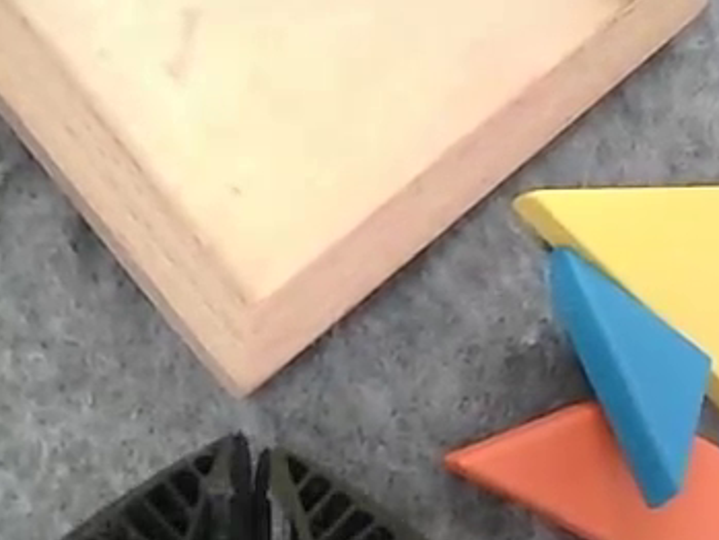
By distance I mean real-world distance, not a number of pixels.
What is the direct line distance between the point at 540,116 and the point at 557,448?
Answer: About 5.9 centimetres
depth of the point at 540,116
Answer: About 17.4 centimetres
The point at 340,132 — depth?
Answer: About 16.5 centimetres
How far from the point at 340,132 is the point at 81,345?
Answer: About 5.8 centimetres
